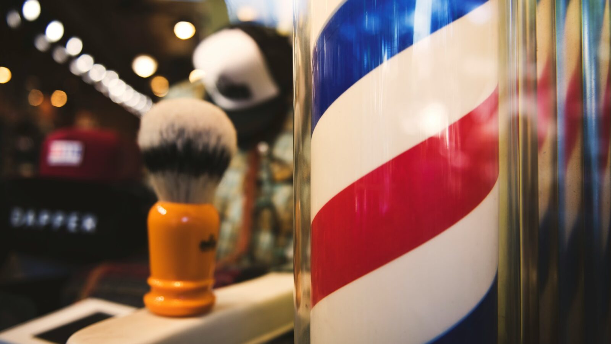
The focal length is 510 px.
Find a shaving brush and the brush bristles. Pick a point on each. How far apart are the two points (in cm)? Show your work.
Shaving brush: at (184, 201), depth ≈ 28.6 cm
Brush bristles: at (187, 148), depth ≈ 27.7 cm
Offset in the image plane ≈ 3.0 cm
Depth offset = 28.6 - 27.7 = 0.9 cm
Straight-line distance = √(offset in the image plane² + depth offset²) = √(3.0² + 0.9²) = 3.1 cm
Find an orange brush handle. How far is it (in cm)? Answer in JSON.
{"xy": [182, 258], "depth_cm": 27.6}
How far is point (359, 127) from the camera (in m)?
0.20
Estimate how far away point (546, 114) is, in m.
0.23
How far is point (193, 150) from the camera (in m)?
0.28
